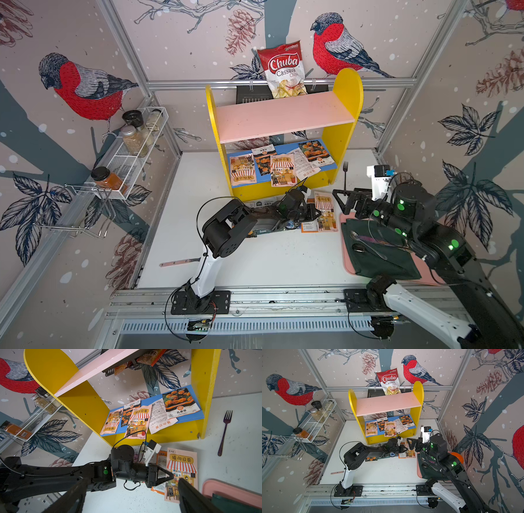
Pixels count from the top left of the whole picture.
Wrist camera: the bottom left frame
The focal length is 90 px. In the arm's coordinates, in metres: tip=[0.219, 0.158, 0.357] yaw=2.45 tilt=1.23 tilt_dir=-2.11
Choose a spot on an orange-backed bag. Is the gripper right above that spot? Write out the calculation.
Orange-backed bag: pixel (160, 462)
Spot straight below the gripper: (170, 509)
Gap right in the image: about -0.002 m
Gap up in the image: about 0.161 m
Image right, in the arm's axes = (cos(yaw), sin(yaw)) = (cos(2.45), sin(2.45)) = (-0.770, 0.638)
Image up, in the arm's axes = (-sin(yaw), cos(yaw)) = (-0.638, -0.770)
Move = gap right * image right + gap up * image up = -0.002 * (-0.770, 0.638) + 0.161 * (-0.638, -0.770) = (-0.101, -0.125) m
New position = tip + move = (0.219, 0.158) + (-0.101, -0.125) = (0.118, 0.033) m
Length of the move = sqrt((-0.101)^2 + (-0.125)^2) = 0.161 m
Lined up (within 0.02 m)? 0.161 >= 0.02, so no
